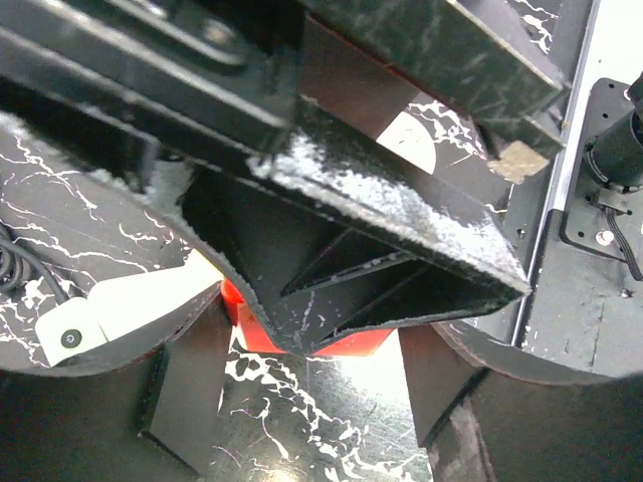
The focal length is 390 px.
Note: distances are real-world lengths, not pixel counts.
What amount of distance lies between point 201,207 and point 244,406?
0.979 ft

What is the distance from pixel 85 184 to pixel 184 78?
1.347 ft

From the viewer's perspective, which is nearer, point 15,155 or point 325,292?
point 325,292

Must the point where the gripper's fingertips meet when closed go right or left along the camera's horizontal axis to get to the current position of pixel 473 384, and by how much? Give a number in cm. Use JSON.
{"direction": "right", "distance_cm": 3.1}

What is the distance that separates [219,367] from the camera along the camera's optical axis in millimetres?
122

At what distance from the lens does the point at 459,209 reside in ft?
0.23

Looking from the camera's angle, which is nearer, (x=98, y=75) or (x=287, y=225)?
(x=98, y=75)

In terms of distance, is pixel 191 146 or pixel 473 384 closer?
pixel 191 146

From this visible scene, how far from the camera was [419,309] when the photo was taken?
0.09 meters

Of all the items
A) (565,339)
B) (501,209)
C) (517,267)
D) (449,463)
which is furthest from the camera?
(501,209)

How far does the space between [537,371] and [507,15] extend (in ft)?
0.20

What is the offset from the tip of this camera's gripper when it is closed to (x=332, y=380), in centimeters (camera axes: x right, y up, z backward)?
(1.0, -9.7, -18.7)

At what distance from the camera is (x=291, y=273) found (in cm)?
9.1

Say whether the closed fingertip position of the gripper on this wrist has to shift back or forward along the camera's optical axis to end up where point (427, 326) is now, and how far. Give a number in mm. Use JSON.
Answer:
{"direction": "back", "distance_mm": 40}

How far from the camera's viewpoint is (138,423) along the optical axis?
2.62 inches

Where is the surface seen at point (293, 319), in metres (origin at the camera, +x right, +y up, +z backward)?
(-0.008, -0.020, -0.107)

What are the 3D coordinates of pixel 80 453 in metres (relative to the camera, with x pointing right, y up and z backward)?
(-0.035, -0.030, -0.056)

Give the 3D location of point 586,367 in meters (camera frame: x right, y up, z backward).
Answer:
(0.231, -0.107, -0.340)

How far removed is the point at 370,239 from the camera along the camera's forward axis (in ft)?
0.25

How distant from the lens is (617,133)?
356 millimetres

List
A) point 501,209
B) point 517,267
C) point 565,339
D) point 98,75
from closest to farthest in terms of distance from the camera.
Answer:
1. point 98,75
2. point 517,267
3. point 565,339
4. point 501,209

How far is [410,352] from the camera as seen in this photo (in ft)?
0.41

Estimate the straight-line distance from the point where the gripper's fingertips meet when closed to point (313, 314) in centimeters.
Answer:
4.3

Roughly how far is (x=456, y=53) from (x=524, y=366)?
59mm

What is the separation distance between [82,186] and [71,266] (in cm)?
8.1

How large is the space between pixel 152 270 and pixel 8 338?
13.4cm

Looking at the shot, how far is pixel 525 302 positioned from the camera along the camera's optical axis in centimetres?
36.5
